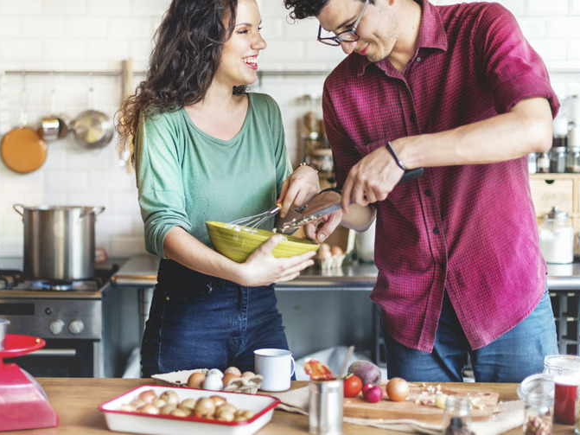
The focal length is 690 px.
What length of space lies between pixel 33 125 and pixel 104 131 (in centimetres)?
43

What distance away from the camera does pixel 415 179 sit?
1.95 m

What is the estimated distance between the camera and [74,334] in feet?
10.9

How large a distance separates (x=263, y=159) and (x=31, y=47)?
2.46 meters

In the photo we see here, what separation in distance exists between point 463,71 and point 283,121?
2254 mm

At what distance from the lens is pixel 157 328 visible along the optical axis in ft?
6.85

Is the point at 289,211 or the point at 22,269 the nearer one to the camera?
the point at 289,211

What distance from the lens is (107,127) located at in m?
4.03

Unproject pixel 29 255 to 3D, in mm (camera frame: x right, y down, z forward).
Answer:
(-1318, 193, 3497)

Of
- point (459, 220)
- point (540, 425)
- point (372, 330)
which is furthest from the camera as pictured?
point (372, 330)

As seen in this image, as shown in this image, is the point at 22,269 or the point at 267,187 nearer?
the point at 267,187

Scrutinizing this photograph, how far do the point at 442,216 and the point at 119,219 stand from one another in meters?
2.62

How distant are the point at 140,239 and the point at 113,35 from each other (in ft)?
3.95

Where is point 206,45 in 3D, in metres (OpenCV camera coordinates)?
(-0.25, -0.52, 2.10)

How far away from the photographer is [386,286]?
2.02m

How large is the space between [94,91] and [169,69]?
2.10 meters

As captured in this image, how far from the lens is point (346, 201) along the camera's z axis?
5.90ft

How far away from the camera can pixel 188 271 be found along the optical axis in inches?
82.6

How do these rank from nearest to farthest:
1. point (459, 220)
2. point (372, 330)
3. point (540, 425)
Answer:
point (540, 425) < point (459, 220) < point (372, 330)

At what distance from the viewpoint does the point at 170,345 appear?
2047mm

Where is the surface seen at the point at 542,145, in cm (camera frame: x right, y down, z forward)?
(59, -17, 164)

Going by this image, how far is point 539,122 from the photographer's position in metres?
1.62
